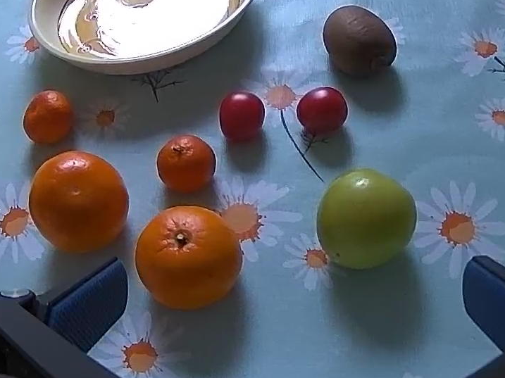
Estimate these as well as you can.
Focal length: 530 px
* **measured depth of the kiwi at pixel <360, 45>:** 14.4 inches
* **width across the kiwi at pixel <360, 45>:** 1.8 inches
* **lens-to-light blue daisy cloth at pixel <489, 118> distance:** 14.2 inches
